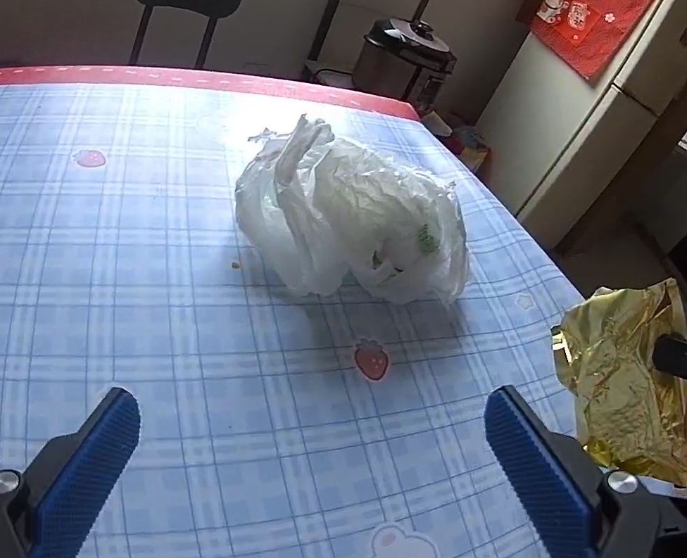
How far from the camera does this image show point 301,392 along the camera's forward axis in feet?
0.830

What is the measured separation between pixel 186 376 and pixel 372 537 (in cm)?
14.0

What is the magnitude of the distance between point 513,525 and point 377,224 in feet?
0.724

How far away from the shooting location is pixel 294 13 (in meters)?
1.189

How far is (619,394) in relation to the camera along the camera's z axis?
0.220 m

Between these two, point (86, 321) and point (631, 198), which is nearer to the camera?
point (86, 321)

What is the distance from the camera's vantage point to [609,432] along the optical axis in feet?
0.742

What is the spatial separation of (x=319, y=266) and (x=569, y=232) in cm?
203.6

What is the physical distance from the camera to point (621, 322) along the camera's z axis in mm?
224

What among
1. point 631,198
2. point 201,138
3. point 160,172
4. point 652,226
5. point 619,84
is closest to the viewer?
point 160,172

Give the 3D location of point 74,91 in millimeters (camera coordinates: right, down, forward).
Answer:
(-275, -194, 354)

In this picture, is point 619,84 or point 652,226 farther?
point 652,226

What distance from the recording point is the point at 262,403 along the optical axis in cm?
23.9

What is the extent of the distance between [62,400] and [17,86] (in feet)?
1.184

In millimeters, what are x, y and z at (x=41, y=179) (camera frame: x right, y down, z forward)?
(-236, -79, 275)

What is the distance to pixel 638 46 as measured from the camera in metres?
1.046

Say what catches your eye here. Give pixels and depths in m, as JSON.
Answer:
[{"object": "checked tablecloth", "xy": [31, 272], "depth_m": 0.228}, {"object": "white bag", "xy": [355, 215], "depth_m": 0.267}]

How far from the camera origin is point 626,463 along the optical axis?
0.216m
